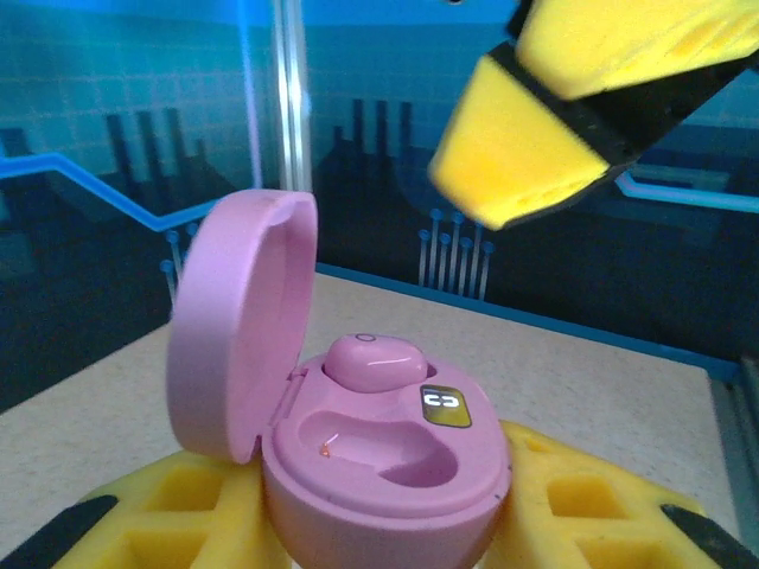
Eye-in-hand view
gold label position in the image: (445, 404)
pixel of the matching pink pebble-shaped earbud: (374, 362)
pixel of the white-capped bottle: no white-capped bottle in this image
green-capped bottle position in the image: no green-capped bottle in this image
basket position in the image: no basket in this image
